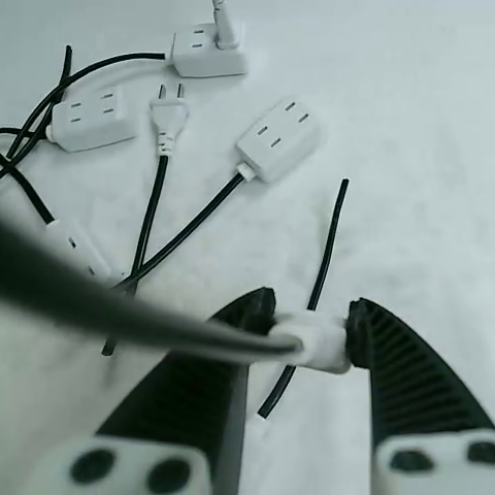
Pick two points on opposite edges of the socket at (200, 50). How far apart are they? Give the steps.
True size ≈ 4.5 cm
Opposite edges: (172, 50), (241, 50)
Size in pixels = 241 - 172 = 69 px
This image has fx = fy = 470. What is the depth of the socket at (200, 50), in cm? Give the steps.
Depth = focal length · true size / size in pixels = 470 · 4.5 / 69 = 30.7 cm
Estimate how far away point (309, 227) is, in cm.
26.7
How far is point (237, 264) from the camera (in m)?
0.266
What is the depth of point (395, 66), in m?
0.298
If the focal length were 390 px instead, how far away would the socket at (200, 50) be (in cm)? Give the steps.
Depth = focal length · true size / size in pixels = 390 · 4.5 / 69 = 25.4 cm
